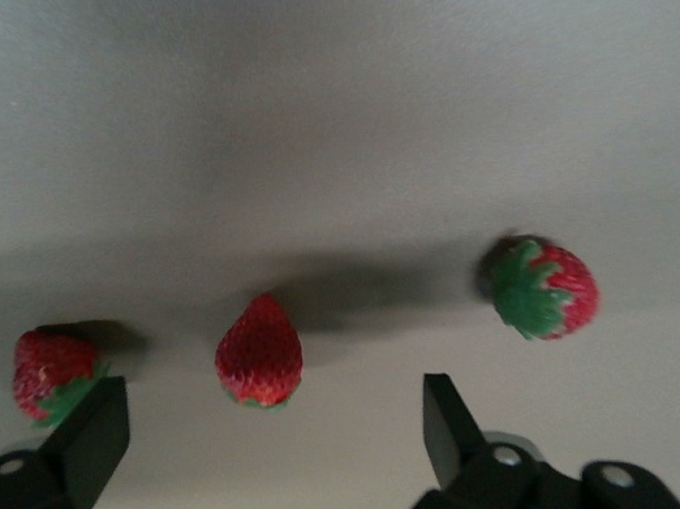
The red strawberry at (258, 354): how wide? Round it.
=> Probably around 3 centimetres.
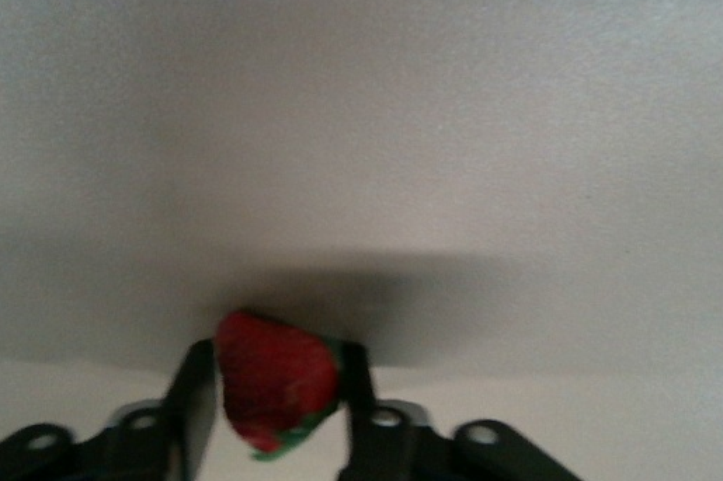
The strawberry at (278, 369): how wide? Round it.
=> Probably around 3 centimetres.
